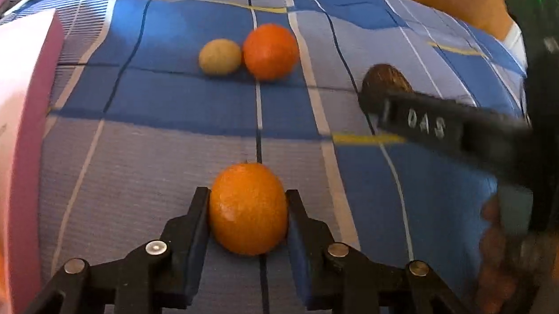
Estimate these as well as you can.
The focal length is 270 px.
Give me the width of the orange located at (246, 203), please. Use centimeters. Leave out the unit.
Answer:
3.0
narrower than 7 centimeters, the small tan round fruit located at (221, 56)?
Answer:
yes
Where along the depth axis is the small tan round fruit located at (221, 56), counting from the camera in centimeters? Leave out the unit.
Answer:
17.3
